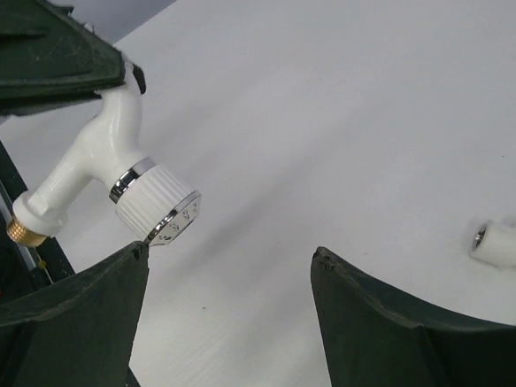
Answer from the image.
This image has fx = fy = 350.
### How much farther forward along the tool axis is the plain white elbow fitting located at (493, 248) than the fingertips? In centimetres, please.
It's 8.6 cm.

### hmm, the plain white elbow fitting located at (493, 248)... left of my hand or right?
right

